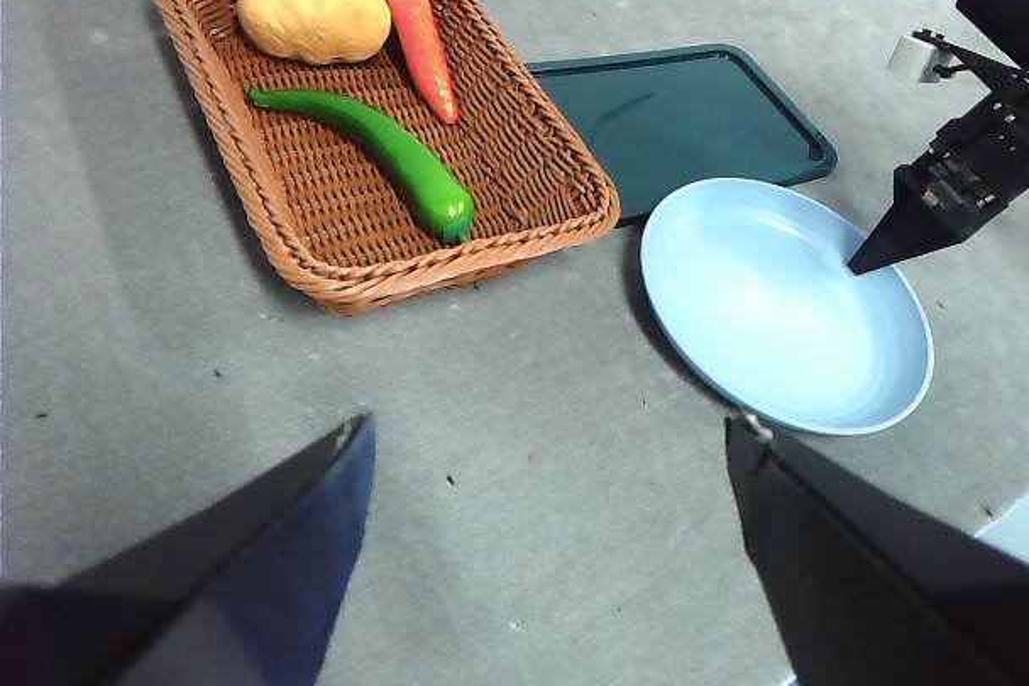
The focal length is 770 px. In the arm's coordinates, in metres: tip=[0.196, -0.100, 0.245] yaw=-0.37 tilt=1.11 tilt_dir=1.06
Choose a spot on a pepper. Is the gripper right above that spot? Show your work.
Pepper: pixel (412, 163)
Spot straight below the gripper: below the image
Offset right in the image: about -0.034 m
Offset up in the image: about 0.283 m
Image right, in the arm's axes = (cos(yaw), sin(yaw)) = (cos(-0.37), sin(-0.37)) = (0.932, -0.362)
Image up, in the arm's axes = (-sin(yaw), cos(yaw)) = (0.362, 0.932)
Move = offset right * image right + offset up * image up = -0.034 * (0.932, -0.362) + 0.283 * (0.362, 0.932) = (0.071, 0.276) m
New position = tip + move = (0.196, -0.100) + (0.071, 0.276) = (0.267, 0.176) m
Distance to move = sqrt(0.071^2 + 0.276^2) = 0.285 m
Lined up (within 0.02 m)? 0.285 >= 0.02, so no
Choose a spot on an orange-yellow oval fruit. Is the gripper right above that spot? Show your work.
Orange-yellow oval fruit: pixel (313, 11)
Spot straight below the gripper: below the image
Offset right in the image: about -0.107 m
Offset up in the image: about 0.378 m
Image right, in the arm's axes = (cos(yaw), sin(yaw)) = (cos(-0.37), sin(-0.37)) = (0.932, -0.362)
Image up, in the arm's axes = (-sin(yaw), cos(yaw)) = (0.362, 0.932)
Move = offset right * image right + offset up * image up = -0.107 * (0.932, -0.362) + 0.378 * (0.362, 0.932) = (0.037, 0.391) m
New position = tip + move = (0.196, -0.100) + (0.037, 0.391) = (0.233, 0.291) m
Distance to move = sqrt(0.037^2 + 0.391^2) = 0.393 m
Lined up (within 0.02 m)? 0.393 >= 0.02, so no
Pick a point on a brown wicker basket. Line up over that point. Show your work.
Brown wicker basket: pixel (227, 148)
Spot straight below the gripper: below the image
Offset right in the image: about -0.122 m
Offset up in the image: about 0.241 m
Image right, in the arm's axes = (cos(yaw), sin(yaw)) = (cos(-0.37), sin(-0.37)) = (0.932, -0.362)
Image up, in the arm's axes = (-sin(yaw), cos(yaw)) = (0.362, 0.932)
Move = offset right * image right + offset up * image up = -0.122 * (0.932, -0.362) + 0.241 * (0.362, 0.932) = (-0.026, 0.269) m
New position = tip + move = (0.196, -0.100) + (-0.026, 0.269) = (0.170, 0.169) m
Distance to move = sqrt((-0.026)^2 + 0.269^2) = 0.270 m
Lined up before moving (within 0.02 m)? 0.270 >= 0.02, so no
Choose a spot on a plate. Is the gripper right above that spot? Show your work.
Plate: pixel (745, 298)
Spot straight below the gripper: below the image
Offset right in the image: about 0.192 m
Offset up in the image: about 0.266 m
Image right, in the arm's axes = (cos(yaw), sin(yaw)) = (cos(-0.37), sin(-0.37)) = (0.932, -0.362)
Image up, in the arm's axes = (-sin(yaw), cos(yaw)) = (0.362, 0.932)
Move = offset right * image right + offset up * image up = 0.192 * (0.932, -0.362) + 0.266 * (0.362, 0.932) = (0.275, 0.178) m
New position = tip + move = (0.196, -0.100) + (0.275, 0.178) = (0.471, 0.078) m
Distance to move = sqrt(0.275^2 + 0.178^2) = 0.328 m
Lined up (within 0.02 m)? 0.328 >= 0.02, so no
